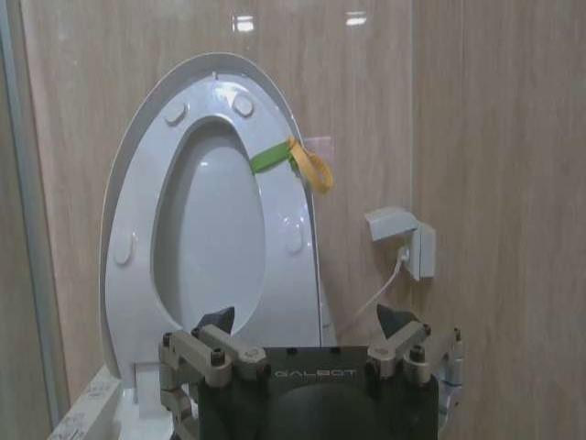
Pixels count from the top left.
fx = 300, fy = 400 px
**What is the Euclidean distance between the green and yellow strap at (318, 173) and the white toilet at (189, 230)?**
about 27.1 cm

